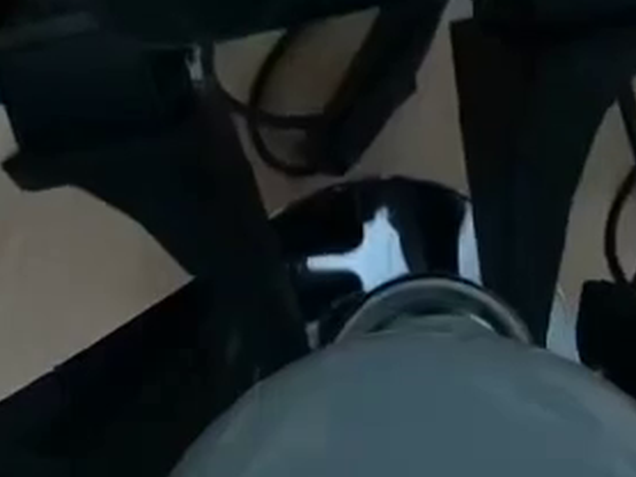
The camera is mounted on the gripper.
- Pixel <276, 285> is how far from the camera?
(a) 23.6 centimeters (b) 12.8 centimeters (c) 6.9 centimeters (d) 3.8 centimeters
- b
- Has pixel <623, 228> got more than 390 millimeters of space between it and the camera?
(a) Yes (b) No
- b
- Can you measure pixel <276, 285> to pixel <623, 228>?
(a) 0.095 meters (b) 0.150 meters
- b
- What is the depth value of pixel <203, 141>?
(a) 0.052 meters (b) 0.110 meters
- b
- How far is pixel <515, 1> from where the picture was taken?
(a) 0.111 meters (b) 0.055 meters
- a
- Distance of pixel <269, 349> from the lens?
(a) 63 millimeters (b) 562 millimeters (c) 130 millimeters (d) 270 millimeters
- c
